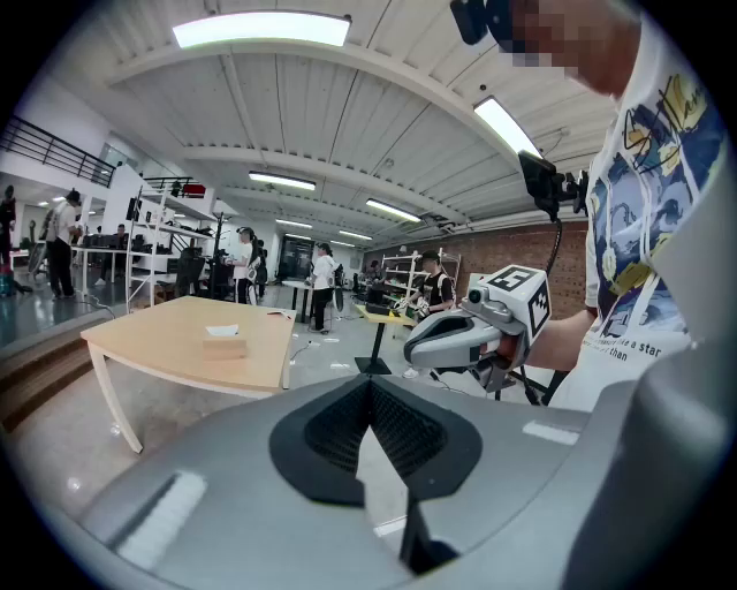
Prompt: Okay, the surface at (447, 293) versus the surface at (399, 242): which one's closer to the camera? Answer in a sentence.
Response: From the camera's viewpoint, the closer of the surface at (447, 293) and the surface at (399, 242) is the surface at (447, 293).

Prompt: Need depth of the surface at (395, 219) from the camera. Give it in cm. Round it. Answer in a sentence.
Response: The picture puts the surface at (395, 219) at a depth of 472 cm.

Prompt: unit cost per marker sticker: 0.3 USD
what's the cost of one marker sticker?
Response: 0.3 USD

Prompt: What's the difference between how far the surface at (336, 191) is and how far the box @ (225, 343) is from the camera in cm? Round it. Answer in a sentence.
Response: Behind the box @ (225, 343), at a greater camera distance, sits the surface at (336, 191), by 302 cm.

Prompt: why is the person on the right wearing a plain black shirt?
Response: It's not plain black, it's a white shirt with a blue and yellow print.

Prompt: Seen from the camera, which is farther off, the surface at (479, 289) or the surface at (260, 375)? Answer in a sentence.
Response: Comparing the surface at (260, 375) and the surface at (479, 289), the more distant object is the surface at (260, 375).

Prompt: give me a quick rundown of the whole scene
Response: It's a wide fisheye view of a big indoor workspace with a white beamed ceiling, long ceiling lights and a brick wall at the back. A gripper with dark ridged jaws fills the bottom, and a person on the right holds another gripper device with black-and-white markers on it. Several other people are standing or working around tables and shelves in the background.

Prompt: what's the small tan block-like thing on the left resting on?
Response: the light wood table

